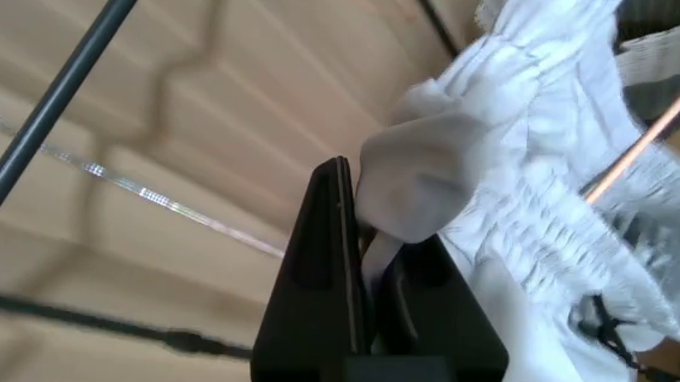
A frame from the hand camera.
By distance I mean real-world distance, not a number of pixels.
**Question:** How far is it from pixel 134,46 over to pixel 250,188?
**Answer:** They're about 12.9 inches apart.

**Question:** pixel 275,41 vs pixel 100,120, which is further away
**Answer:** I'd go with pixel 275,41.

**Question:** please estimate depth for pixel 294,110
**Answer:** Pixel 294,110 sits about 31.0 inches away.

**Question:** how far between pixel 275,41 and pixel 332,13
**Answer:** roughly 7.0 inches

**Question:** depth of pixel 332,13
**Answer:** Approximately 31.2 inches.

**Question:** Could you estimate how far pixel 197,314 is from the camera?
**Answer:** Estimated at 29.2 inches.

